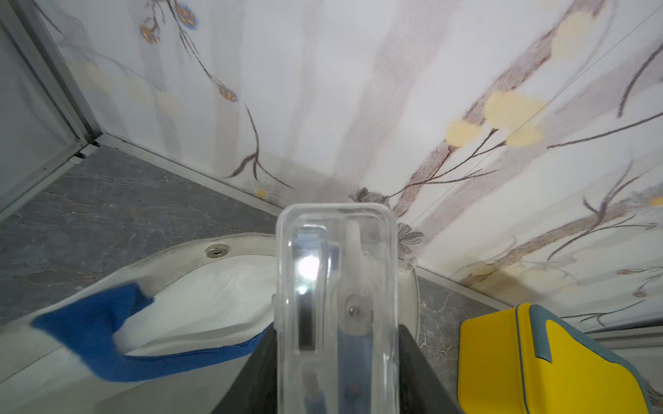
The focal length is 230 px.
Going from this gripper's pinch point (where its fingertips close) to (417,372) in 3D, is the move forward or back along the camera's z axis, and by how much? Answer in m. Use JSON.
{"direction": "back", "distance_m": 0.028}

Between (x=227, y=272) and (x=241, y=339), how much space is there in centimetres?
11.7

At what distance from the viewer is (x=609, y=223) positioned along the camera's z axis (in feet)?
1.127

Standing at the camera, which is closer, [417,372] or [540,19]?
[417,372]

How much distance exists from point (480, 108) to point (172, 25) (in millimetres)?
359

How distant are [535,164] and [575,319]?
1.704 ft

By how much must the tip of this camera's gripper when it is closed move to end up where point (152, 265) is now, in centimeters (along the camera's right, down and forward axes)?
(-11.3, -1.6, 4.6)

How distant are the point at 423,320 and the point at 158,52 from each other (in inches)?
22.11

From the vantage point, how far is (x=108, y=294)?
126 mm

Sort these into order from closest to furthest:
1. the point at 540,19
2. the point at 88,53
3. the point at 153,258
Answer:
the point at 153,258, the point at 540,19, the point at 88,53

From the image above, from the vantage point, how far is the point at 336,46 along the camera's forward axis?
0.804 feet

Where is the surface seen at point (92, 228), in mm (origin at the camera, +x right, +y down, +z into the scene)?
(-340, 31, 321)

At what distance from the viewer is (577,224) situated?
1.168ft

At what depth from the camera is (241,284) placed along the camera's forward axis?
22.8 cm

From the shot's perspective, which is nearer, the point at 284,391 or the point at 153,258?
the point at 284,391

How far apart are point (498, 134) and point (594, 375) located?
1.147 ft

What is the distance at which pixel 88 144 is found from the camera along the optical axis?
39.6 cm

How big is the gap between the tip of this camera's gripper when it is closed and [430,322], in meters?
0.418

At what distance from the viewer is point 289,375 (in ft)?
0.277

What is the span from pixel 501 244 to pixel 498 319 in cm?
12.0

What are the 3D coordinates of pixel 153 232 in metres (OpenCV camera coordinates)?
(-0.275, 0.039, 0.347)

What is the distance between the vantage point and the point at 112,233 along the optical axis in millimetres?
328

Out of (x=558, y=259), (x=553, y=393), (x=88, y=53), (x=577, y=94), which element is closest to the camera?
(x=577, y=94)

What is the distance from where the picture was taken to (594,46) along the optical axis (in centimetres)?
20.8

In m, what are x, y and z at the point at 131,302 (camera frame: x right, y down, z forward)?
(-0.119, 0.053, 0.134)

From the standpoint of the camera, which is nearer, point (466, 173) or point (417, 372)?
point (417, 372)

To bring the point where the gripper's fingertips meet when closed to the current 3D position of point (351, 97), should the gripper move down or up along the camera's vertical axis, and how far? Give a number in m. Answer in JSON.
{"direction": "up", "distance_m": 0.172}
